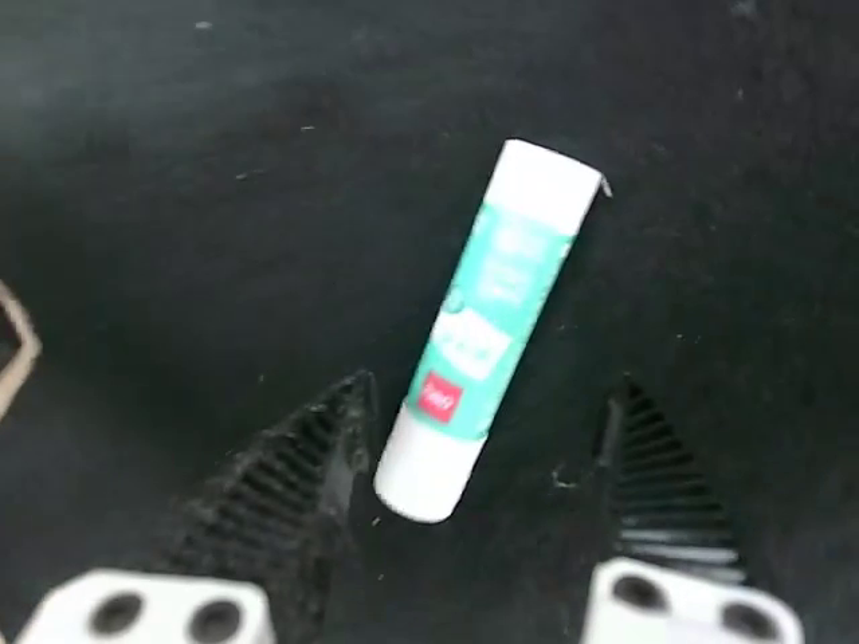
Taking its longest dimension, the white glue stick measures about 87 mm.
